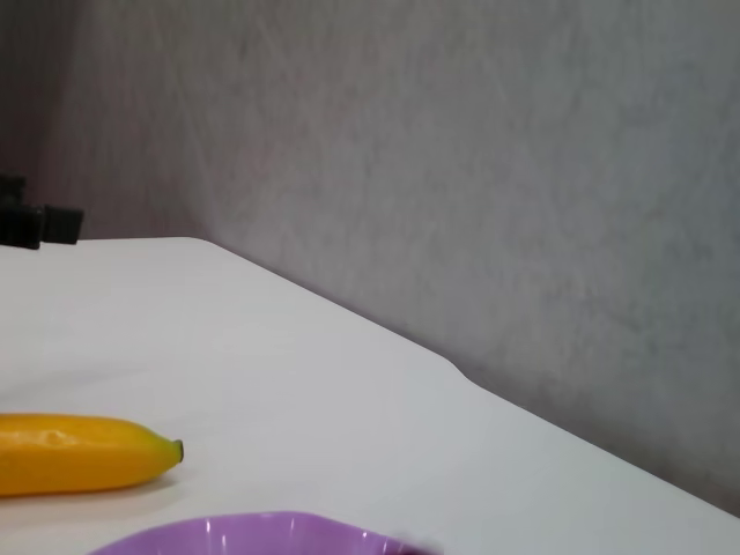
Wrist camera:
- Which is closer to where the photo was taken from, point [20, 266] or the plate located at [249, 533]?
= plate located at [249, 533]
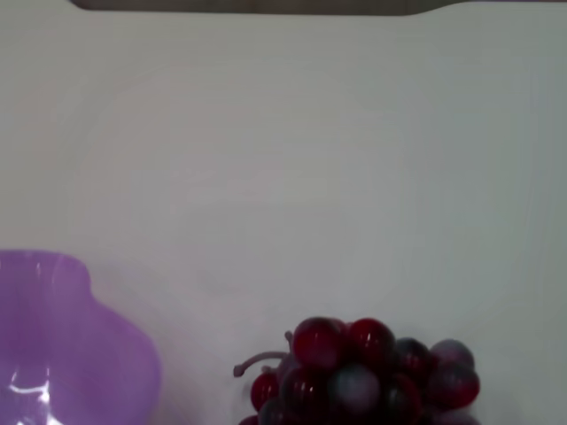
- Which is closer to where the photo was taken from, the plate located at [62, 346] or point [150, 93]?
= plate located at [62, 346]
